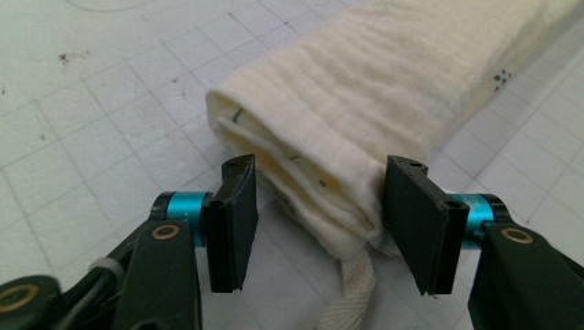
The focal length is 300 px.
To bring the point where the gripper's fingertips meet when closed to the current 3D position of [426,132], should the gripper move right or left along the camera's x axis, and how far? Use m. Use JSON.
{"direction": "right", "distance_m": 0.036}

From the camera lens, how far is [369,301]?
0.10 metres

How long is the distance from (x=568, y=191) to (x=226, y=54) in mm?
164

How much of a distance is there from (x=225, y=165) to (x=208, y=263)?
0.091ft

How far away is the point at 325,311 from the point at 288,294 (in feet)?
0.04

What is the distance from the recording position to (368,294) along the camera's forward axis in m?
0.10

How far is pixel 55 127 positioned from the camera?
11.9 cm

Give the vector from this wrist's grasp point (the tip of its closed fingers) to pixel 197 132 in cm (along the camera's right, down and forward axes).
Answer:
(-4.9, -2.1, 1.0)

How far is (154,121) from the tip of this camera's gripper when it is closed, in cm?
7.2

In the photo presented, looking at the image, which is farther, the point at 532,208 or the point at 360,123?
the point at 532,208

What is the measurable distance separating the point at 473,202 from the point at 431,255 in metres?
0.02

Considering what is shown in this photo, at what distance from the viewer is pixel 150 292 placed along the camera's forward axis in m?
0.05

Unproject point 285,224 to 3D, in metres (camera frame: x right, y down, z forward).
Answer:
(-0.002, 0.022, 0.108)

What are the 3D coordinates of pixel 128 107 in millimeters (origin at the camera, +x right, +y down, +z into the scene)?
(-70, -24, 127)

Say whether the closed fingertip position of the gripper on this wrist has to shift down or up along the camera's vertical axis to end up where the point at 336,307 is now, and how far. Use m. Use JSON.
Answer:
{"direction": "down", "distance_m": 0.038}

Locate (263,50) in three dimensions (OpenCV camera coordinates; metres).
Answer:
(-0.014, -0.058, 0.150)

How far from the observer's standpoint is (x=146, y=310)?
0.05 meters

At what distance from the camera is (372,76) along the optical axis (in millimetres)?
104

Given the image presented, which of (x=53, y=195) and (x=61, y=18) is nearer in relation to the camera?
(x=53, y=195)

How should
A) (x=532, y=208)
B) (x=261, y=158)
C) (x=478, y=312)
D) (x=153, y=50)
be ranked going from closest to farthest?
(x=478, y=312)
(x=261, y=158)
(x=532, y=208)
(x=153, y=50)

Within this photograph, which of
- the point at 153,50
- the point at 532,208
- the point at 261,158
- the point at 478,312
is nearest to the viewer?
the point at 478,312

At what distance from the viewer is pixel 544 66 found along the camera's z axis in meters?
0.16

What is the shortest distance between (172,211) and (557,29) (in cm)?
23.5

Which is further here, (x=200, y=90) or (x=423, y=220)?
(x=200, y=90)

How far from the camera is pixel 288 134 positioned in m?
0.09

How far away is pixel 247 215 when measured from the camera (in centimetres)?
8.0
